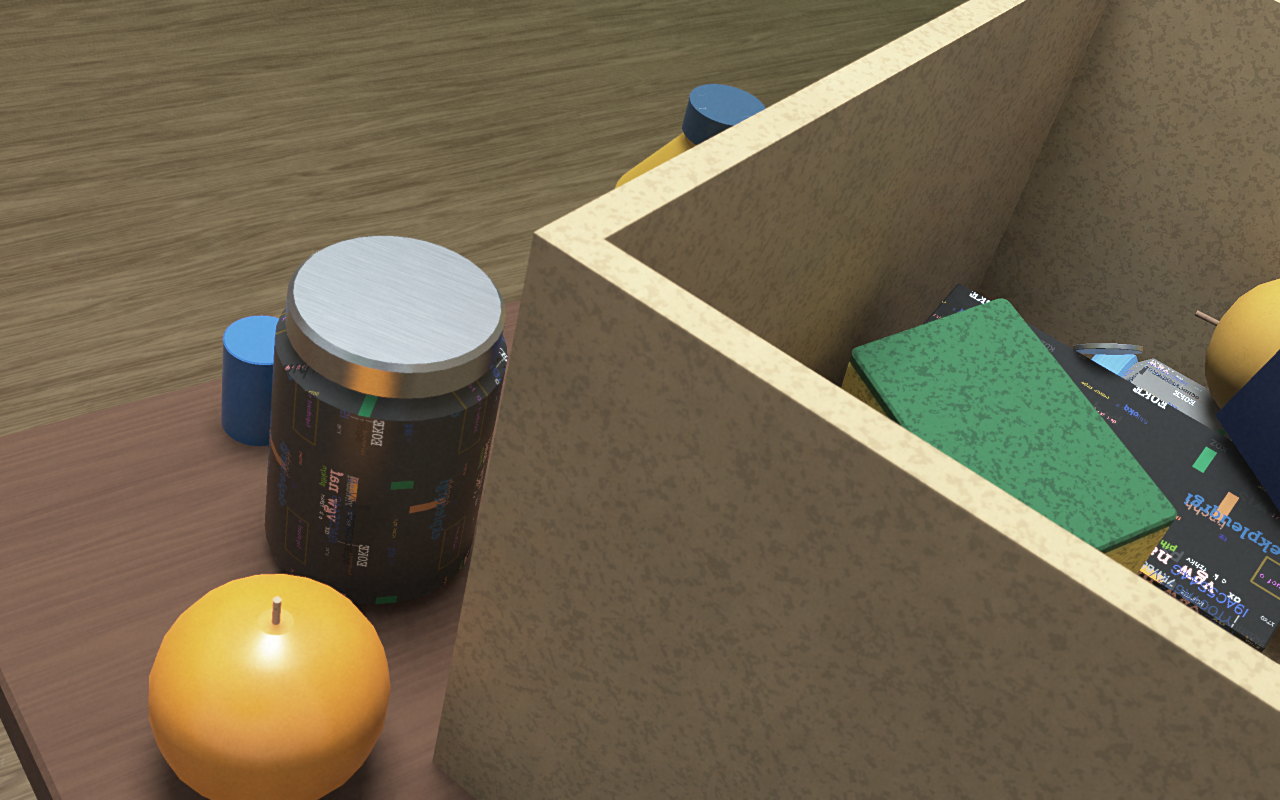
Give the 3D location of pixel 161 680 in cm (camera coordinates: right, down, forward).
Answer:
(-14.3, 8.4, 43.1)

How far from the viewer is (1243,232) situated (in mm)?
618

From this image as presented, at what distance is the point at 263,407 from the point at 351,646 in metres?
0.16

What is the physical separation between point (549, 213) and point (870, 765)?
1785 mm

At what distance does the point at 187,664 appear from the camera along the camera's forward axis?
426 millimetres

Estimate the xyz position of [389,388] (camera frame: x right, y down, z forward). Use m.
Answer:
(-0.080, -0.004, 0.461)

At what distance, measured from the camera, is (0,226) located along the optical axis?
5.965ft

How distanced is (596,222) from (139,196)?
1716mm

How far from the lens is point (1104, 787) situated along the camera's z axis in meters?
0.31

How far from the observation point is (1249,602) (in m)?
0.48

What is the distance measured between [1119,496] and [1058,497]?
20 mm

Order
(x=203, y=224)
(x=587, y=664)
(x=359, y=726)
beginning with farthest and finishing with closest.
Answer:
(x=203, y=224) > (x=359, y=726) > (x=587, y=664)

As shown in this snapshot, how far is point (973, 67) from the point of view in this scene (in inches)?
20.14

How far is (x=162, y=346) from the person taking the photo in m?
1.72

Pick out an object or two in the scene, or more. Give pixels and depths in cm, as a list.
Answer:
- jar [382, 416]: 46.5 cm

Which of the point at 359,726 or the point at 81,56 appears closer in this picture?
the point at 359,726

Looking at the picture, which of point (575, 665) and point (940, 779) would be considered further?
point (575, 665)

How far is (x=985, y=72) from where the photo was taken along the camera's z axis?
1.726ft
